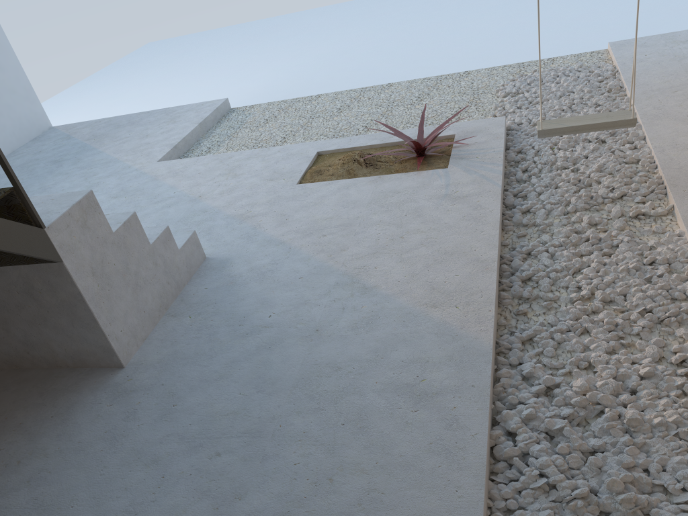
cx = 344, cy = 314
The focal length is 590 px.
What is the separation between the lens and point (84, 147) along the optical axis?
5.95m

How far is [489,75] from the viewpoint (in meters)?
5.33

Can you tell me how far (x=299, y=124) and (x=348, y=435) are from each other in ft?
13.0

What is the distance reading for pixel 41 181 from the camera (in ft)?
17.5

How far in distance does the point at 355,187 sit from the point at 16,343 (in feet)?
6.88

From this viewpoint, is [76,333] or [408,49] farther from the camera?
[408,49]

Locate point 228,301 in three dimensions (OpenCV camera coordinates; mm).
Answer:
(-581, -64, 2990)

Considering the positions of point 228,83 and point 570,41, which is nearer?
point 570,41

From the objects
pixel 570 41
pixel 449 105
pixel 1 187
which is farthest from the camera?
pixel 570 41

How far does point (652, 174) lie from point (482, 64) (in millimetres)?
5185

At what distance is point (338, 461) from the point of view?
6.59 ft

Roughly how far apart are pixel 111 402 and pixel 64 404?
238 mm

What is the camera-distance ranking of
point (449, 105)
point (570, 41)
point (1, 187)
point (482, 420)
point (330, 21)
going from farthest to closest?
point (330, 21) → point (570, 41) → point (1, 187) → point (449, 105) → point (482, 420)

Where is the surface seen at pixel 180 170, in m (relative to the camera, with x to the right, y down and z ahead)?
(-1.31, -1.15, 4.76)

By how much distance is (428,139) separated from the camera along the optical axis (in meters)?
3.90

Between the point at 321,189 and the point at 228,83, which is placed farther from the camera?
the point at 228,83

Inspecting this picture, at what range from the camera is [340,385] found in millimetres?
2307

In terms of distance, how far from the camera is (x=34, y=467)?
7.59 feet

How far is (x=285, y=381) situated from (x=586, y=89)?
3473 mm

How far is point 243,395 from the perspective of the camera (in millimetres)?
2387

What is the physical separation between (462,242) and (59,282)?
185cm

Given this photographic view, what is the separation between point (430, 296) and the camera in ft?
8.68

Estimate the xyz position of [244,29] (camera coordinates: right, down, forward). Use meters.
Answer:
(-2.39, -6.82, 14.24)
